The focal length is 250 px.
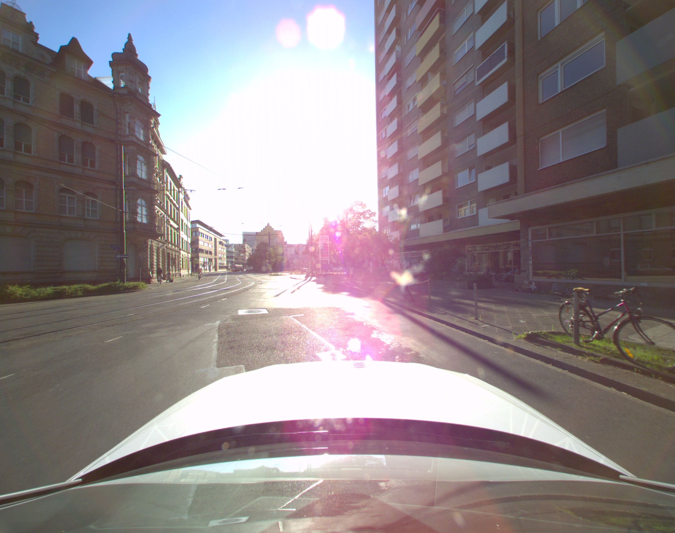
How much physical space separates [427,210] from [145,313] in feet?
79.0

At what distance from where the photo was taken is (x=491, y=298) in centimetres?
1021

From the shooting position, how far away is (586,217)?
375 inches

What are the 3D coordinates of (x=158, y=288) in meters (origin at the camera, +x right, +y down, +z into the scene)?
(-15.77, 1.97, 21.70)

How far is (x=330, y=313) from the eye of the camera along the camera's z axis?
8253 mm

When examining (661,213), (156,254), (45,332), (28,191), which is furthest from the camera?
(156,254)

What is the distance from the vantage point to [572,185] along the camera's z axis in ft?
28.5

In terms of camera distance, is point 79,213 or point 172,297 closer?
point 172,297

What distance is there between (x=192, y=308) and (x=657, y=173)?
14.9 meters

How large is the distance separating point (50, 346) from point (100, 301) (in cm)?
976

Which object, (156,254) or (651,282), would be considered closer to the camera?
(651,282)

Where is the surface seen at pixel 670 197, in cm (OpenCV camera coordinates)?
(982, -198, 755)

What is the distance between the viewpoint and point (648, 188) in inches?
293

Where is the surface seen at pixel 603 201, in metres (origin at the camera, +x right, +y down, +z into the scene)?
(9.29, -2.22, 8.98)

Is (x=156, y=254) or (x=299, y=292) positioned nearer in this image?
(x=299, y=292)

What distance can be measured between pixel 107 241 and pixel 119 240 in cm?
82

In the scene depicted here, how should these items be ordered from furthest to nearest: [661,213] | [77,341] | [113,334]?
[661,213]
[113,334]
[77,341]

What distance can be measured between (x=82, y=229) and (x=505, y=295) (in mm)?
30523

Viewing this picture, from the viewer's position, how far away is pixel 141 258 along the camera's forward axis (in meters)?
20.8

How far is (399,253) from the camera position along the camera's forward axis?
32.0 metres

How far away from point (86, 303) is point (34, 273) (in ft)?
43.1

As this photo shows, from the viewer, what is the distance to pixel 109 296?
15.1m

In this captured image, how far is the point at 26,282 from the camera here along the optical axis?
18408 mm
